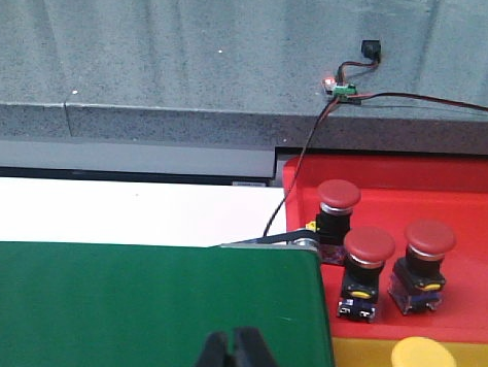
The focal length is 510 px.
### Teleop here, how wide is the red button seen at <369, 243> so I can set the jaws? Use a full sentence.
A gripper closing on the red button seen at <369, 243> needs an opening of about 3.7 cm.

